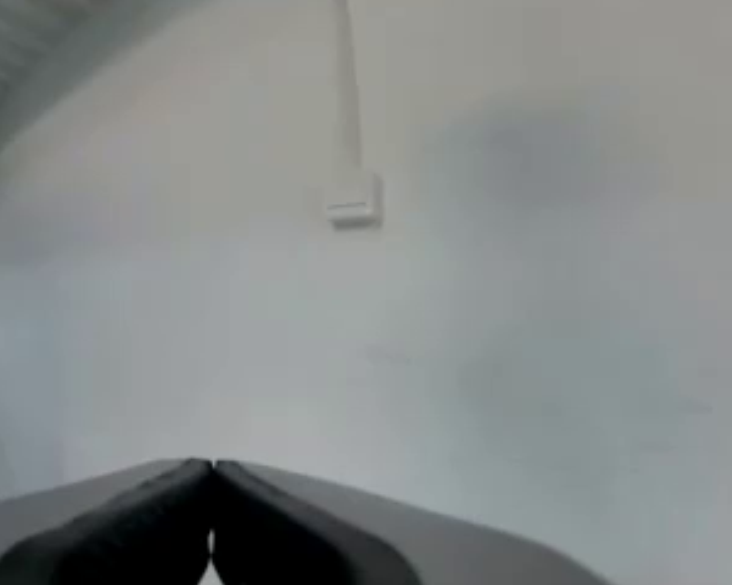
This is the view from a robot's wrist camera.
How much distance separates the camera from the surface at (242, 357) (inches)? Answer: The camera sees the surface at (242, 357) at a depth of 27.0 inches.
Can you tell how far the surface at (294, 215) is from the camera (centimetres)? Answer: The surface at (294, 215) lies at roughly 68.3 centimetres from the camera.
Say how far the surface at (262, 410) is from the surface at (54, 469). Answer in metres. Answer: The distance separating the surface at (262, 410) and the surface at (54, 469) is roughly 0.911 metres.
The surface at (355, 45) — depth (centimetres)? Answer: Looking through the camera, the surface at (355, 45) is about 67.6 centimetres away.
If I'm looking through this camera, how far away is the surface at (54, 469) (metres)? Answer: The distance from the camera to the surface at (54, 469) is 0.857 metres.
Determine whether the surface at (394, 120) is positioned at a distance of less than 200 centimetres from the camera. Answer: yes
